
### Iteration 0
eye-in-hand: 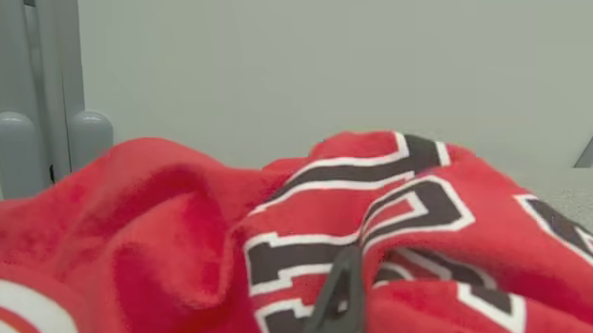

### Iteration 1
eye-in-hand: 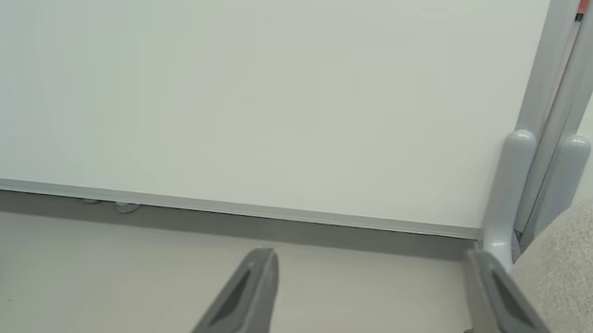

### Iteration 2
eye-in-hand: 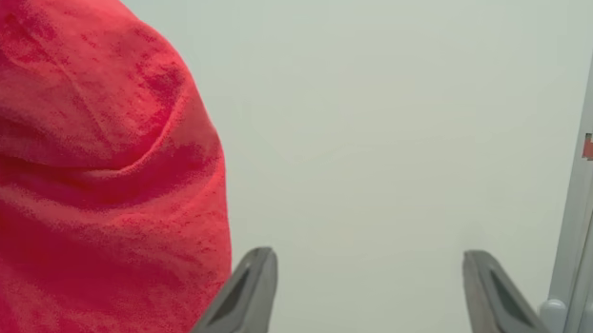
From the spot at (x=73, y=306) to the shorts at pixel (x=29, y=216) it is four centimetres.
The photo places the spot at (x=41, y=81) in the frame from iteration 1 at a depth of sixty-six centimetres.
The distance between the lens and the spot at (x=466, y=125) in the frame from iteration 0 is seventy-five centimetres.
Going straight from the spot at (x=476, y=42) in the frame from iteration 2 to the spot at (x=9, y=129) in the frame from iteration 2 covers sixty centimetres.
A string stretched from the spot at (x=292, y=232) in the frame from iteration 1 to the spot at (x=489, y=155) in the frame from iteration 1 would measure thirty-three centimetres.
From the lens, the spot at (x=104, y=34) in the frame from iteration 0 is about forty-nine centimetres away.
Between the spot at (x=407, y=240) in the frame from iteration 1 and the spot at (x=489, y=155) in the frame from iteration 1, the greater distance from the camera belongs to the spot at (x=407, y=240) in the frame from iteration 1.
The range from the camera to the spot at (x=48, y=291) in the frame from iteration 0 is thirteen centimetres.
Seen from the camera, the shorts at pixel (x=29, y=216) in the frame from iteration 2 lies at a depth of sixteen centimetres.
